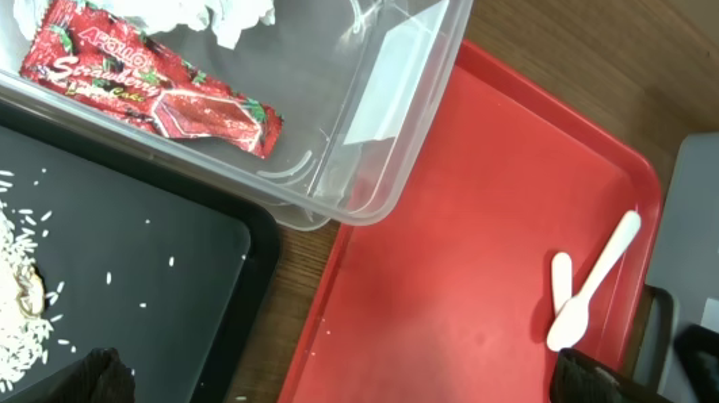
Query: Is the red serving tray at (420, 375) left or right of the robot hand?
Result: right
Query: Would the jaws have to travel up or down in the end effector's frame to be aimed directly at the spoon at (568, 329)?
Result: down
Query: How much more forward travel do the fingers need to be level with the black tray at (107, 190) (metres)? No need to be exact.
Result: 0.16
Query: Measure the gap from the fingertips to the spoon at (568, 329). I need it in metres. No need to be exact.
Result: 0.33
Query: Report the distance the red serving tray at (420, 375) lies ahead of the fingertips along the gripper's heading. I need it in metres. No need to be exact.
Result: 0.17
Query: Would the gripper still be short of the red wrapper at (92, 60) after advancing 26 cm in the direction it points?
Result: no
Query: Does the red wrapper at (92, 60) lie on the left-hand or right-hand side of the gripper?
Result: left
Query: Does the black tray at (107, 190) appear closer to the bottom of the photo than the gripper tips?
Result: no
